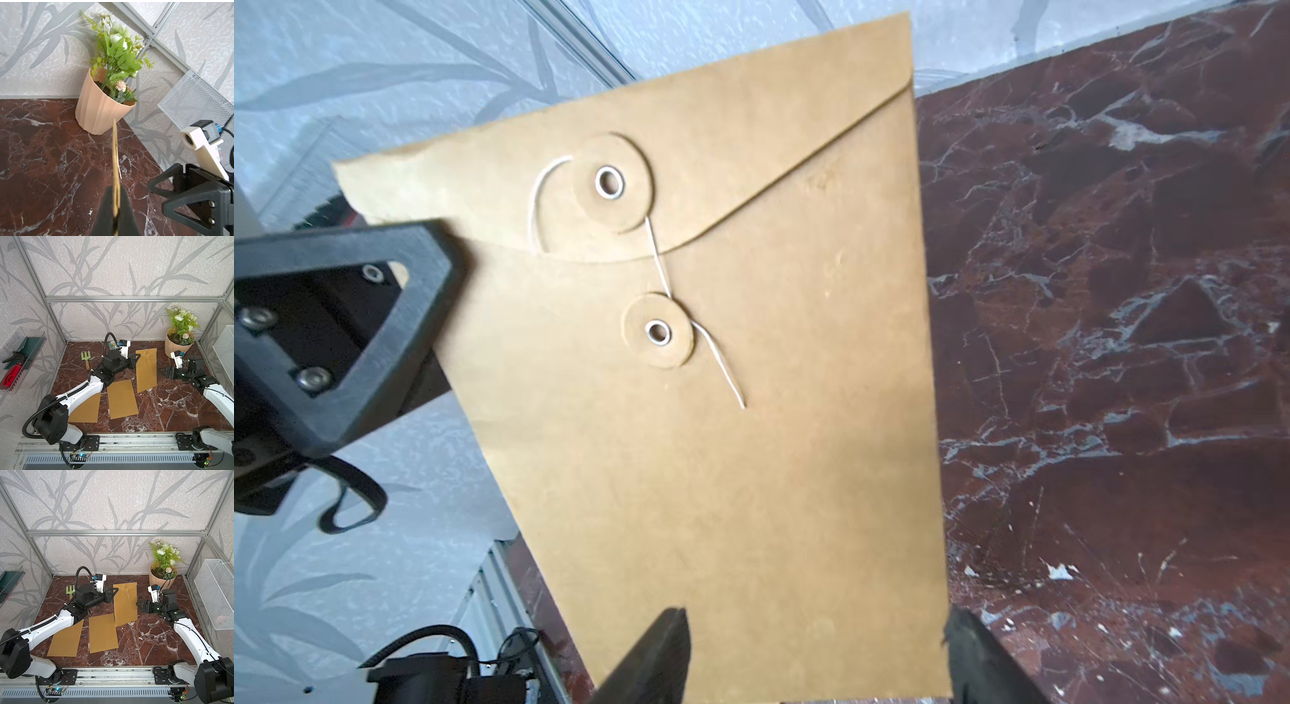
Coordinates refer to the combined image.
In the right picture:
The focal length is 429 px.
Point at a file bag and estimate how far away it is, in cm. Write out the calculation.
Pixel: (720, 429)
Opposite edges: (620, 88), (782, 701)
Size in the image = √((782 - 620)² + (701 - 88)²) = 634 px
Actual size ≈ 22.6 cm
Distance = focal length × actual size / size in the image = 429 × 22.6 / 634 = 15.3 cm
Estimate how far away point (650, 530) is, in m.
0.170
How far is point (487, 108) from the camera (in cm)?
61.4
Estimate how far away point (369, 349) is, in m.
0.138
